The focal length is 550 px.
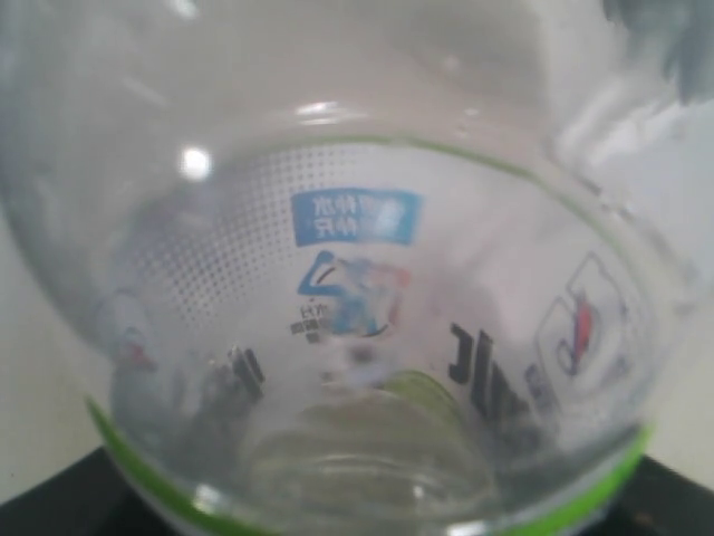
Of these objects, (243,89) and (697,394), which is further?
(243,89)

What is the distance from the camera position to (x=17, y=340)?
9.96 inches

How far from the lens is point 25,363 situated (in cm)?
24.4

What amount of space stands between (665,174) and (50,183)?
32.4cm

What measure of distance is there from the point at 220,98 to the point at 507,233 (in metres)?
0.176

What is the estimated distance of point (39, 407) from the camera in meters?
0.228

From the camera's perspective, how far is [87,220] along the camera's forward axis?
0.280m

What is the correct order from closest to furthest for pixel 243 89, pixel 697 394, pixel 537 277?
pixel 697 394 → pixel 537 277 → pixel 243 89

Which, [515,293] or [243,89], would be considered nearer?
[515,293]

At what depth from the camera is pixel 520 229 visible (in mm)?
274

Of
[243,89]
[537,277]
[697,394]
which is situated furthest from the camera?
[243,89]

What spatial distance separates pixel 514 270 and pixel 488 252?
0.015 metres

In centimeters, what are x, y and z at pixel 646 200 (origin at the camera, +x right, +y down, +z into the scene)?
(15.1, -2.3, 28.8)

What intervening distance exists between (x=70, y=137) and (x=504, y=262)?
9.25 inches

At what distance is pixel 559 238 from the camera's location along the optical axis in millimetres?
271

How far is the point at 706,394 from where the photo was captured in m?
0.205

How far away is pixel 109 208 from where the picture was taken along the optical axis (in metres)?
0.285

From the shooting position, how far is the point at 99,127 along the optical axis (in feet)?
0.986

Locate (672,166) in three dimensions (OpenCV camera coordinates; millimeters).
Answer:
(170, -42, 298)

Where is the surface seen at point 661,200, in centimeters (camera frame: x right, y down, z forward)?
(15.8, -2.3, 28.7)

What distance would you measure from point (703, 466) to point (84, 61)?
13.27 inches

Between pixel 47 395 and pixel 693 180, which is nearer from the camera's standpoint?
pixel 47 395

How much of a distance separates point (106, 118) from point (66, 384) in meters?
0.145
